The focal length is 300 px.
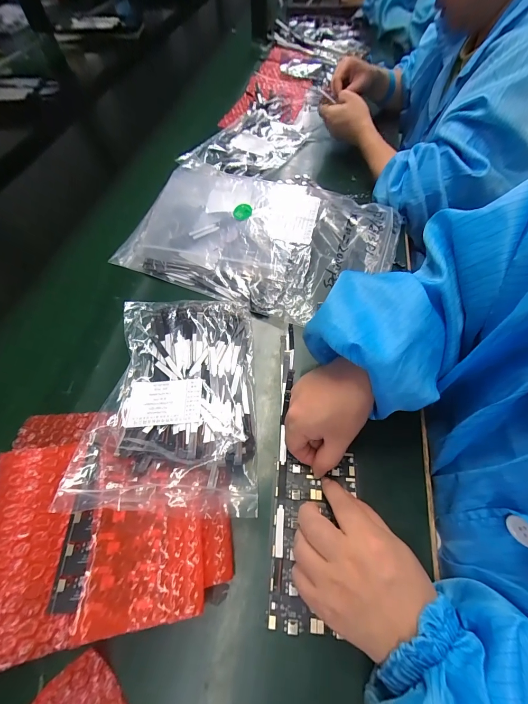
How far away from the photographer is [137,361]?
32.5 cm

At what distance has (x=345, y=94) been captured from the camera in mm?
499

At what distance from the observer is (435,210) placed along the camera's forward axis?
438 millimetres

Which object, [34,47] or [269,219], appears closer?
[269,219]

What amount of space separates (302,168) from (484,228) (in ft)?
1.349

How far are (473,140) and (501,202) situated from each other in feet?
0.815

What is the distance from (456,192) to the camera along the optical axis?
1.337 feet

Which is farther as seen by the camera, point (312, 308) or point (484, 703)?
point (312, 308)

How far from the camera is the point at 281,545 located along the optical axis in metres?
0.243

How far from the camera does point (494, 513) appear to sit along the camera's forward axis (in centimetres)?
20.4

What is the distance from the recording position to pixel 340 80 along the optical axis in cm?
52.9

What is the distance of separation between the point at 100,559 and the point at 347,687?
0.200 meters

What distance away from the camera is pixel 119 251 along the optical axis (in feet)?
1.403

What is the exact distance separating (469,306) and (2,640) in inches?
15.99

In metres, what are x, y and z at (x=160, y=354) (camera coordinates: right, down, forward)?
(-0.116, 0.004, 0.337)

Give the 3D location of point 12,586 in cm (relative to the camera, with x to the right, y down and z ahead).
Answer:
(-18.1, 16.9, 21.4)

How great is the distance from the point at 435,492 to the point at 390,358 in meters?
0.149

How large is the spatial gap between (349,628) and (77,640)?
17.8 centimetres

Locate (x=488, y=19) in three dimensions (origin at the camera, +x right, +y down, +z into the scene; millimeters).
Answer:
(302, -446, 409)

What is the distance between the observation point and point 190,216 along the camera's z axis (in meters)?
0.413

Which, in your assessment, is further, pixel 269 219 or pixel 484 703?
pixel 269 219

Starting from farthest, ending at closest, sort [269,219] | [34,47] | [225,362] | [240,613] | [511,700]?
[34,47]
[269,219]
[225,362]
[240,613]
[511,700]

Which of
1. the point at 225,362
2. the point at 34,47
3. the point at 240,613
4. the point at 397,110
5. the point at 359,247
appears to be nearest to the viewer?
the point at 240,613
